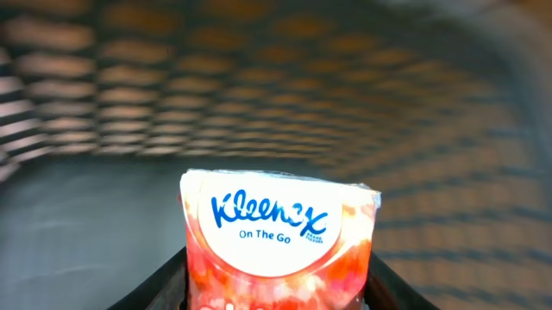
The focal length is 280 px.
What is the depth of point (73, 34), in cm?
12.9
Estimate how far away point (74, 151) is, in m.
0.240
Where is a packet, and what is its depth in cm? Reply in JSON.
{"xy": [280, 225], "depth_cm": 6.9}
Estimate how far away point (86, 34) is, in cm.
13.0
